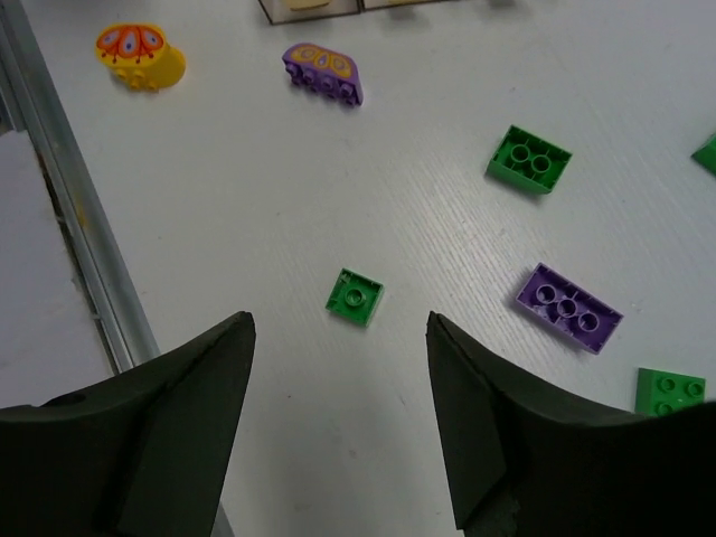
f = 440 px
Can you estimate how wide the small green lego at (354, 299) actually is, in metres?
Somewhere near 0.033 m.
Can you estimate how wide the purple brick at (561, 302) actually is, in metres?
Somewhere near 0.031 m.
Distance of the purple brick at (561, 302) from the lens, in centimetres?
Looks like 29.6 cm.
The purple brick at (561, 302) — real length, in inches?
Approximately 2.5 in.
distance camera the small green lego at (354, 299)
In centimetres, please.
31.6 cm or so.
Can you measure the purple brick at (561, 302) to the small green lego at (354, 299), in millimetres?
142 mm or so.
